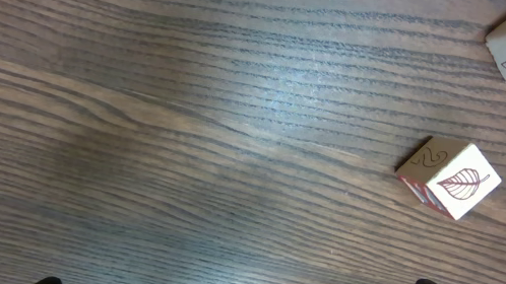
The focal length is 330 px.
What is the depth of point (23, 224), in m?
0.186
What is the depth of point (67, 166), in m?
0.181
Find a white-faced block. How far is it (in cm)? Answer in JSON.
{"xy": [447, 173], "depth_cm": 16.4}
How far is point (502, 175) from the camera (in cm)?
20.1
